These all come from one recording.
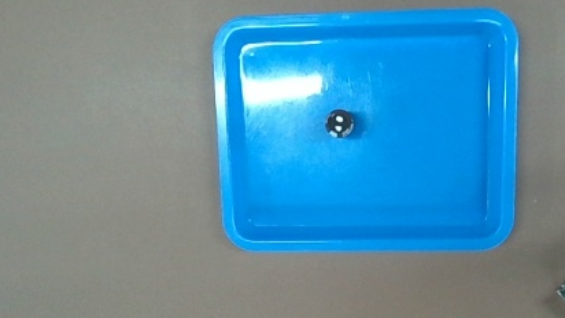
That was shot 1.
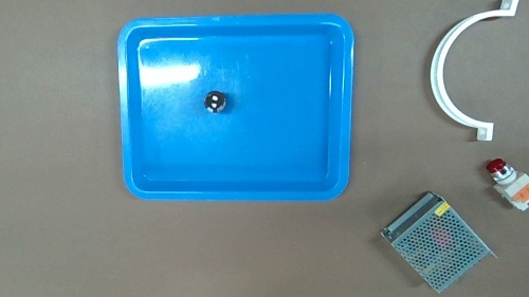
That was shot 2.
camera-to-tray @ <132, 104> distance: 61 cm
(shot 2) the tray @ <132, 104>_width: 34 cm
